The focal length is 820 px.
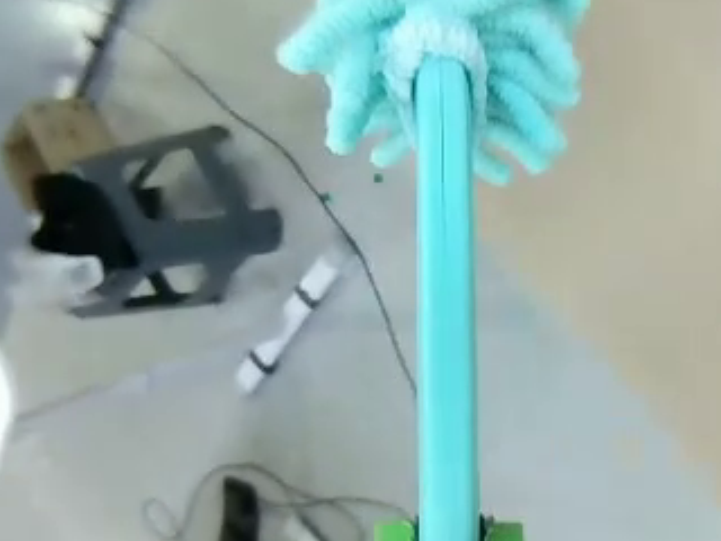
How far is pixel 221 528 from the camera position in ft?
6.909

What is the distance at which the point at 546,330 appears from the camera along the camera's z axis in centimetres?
147.9

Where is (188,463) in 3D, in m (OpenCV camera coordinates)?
(-0.473, 0.514, 2.146)

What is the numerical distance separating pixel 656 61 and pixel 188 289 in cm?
157.7

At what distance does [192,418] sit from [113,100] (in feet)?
2.854

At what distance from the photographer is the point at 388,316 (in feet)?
5.543

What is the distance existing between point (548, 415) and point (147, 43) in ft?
4.407

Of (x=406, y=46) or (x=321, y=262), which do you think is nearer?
(x=406, y=46)

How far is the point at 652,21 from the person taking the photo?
1.537ft

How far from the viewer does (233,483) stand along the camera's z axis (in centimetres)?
204.3

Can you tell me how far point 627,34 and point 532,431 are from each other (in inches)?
45.62

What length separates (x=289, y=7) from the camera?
1704 millimetres

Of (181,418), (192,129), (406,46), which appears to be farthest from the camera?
(181,418)

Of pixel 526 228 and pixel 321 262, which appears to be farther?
pixel 321 262

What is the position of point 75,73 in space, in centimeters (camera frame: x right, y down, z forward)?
(-80.0, -55.7, 216.1)

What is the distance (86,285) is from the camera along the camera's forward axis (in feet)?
4.810

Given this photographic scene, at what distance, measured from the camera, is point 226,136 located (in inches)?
74.26

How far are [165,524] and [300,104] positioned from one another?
4.221ft

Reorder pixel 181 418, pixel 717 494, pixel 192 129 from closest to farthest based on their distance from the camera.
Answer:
pixel 717 494, pixel 192 129, pixel 181 418

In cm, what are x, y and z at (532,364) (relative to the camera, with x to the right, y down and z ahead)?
(32.3, 17.4, 150.5)

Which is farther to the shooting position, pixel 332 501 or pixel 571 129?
pixel 332 501

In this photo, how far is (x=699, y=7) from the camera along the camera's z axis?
0.450 m
